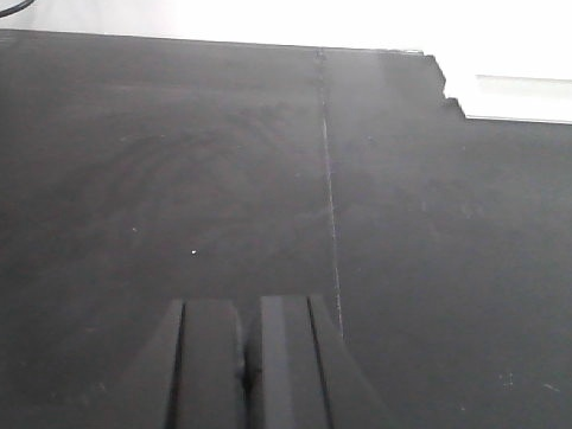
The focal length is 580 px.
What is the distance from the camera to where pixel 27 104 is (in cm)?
55.4

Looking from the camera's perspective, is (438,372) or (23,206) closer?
(438,372)

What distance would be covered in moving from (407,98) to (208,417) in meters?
0.57

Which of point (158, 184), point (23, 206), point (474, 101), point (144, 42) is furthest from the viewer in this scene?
point (144, 42)

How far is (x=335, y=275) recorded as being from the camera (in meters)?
0.37

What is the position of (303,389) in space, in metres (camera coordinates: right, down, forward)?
(0.002, 0.025, 0.085)

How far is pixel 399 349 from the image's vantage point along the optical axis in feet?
1.07

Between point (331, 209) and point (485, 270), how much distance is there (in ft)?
0.37

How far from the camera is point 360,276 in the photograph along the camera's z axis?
0.38m

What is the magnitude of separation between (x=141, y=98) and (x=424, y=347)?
0.39 meters

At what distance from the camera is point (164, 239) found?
39.1cm

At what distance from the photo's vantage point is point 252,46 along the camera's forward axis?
0.73 m

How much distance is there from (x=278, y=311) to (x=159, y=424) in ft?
0.11

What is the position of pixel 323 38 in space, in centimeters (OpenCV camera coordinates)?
(4.8, -22.7, 75.0)

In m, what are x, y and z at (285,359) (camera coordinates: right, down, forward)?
(0.000, 0.023, 0.092)

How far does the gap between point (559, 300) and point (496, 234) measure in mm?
69

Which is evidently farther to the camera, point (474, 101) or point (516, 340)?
point (474, 101)

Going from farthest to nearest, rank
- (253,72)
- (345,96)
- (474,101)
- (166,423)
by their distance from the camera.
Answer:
(253,72) > (345,96) > (474,101) > (166,423)

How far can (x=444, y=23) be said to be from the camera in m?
0.74

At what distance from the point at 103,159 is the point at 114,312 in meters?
0.18

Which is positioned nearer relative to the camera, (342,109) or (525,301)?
(525,301)

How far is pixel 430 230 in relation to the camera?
0.42 meters

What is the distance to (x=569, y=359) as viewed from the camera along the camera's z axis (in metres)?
0.33
